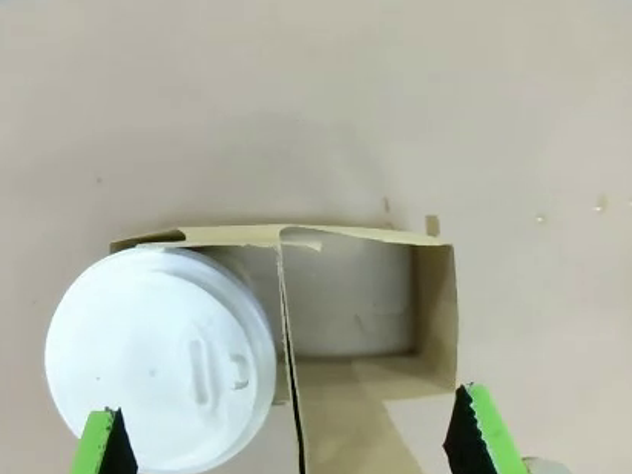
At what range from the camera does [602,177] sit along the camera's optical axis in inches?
15.25

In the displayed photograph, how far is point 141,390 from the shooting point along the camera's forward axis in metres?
0.190

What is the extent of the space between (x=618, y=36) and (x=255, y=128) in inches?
11.93

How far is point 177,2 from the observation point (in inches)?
14.15

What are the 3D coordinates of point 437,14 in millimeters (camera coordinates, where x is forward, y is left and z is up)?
(375, -90, 160)

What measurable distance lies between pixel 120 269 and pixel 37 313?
210mm

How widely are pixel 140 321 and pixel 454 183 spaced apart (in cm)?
25.4

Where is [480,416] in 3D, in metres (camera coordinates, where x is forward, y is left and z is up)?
(0.116, -0.037, -0.039)

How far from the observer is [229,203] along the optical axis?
365mm

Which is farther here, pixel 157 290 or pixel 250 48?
pixel 250 48

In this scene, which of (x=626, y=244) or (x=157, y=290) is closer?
(x=157, y=290)

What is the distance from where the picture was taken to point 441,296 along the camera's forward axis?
32.3cm

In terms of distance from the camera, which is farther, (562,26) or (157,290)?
(562,26)

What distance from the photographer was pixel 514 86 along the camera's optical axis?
38.0 cm

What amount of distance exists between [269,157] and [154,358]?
0.203m

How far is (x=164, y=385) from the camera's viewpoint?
0.626 ft

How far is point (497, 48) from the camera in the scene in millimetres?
379

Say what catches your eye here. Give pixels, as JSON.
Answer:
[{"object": "carrier", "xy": [364, 453]}]
